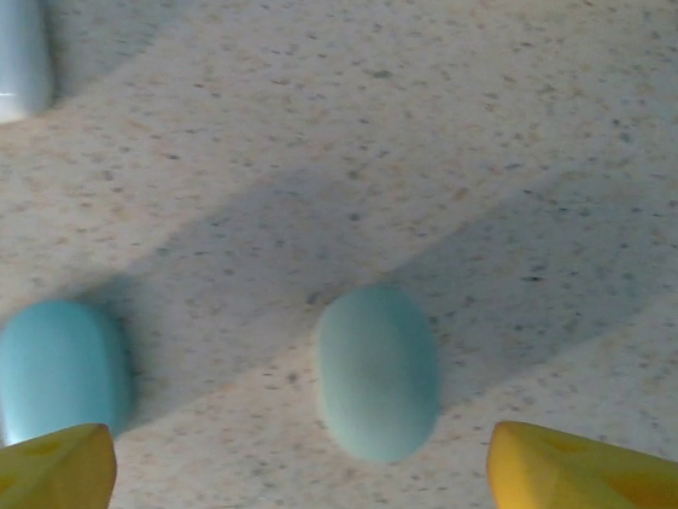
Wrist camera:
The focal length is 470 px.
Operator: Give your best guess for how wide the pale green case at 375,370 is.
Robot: 42 mm
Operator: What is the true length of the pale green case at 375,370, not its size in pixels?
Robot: 58 mm
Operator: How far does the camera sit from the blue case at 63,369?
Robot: 160 mm
